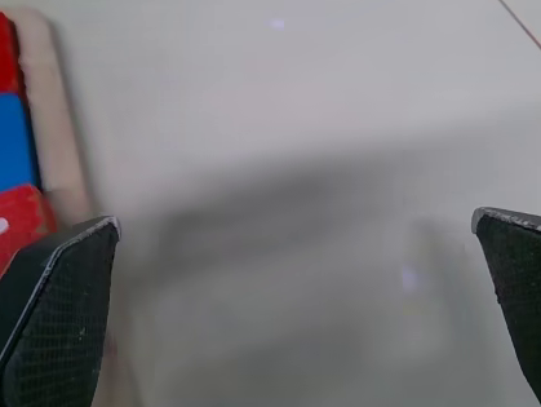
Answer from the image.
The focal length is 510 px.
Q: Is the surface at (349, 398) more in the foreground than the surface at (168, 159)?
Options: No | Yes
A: Yes
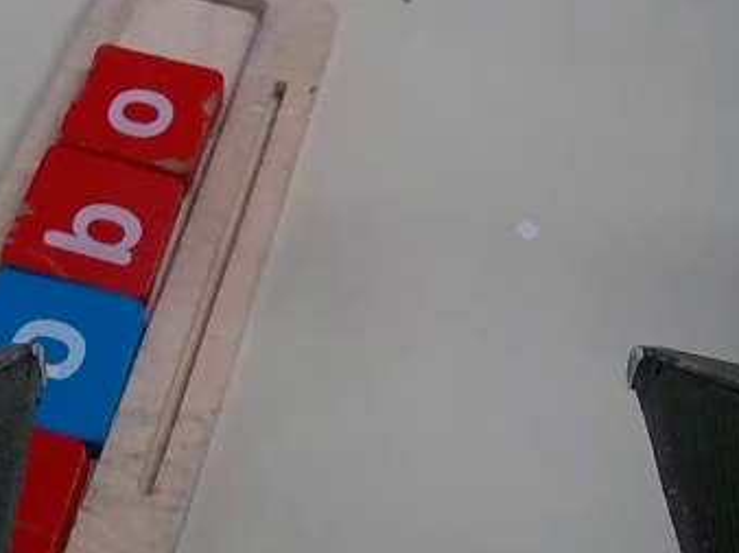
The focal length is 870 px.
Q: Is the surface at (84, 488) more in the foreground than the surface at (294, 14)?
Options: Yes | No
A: Yes
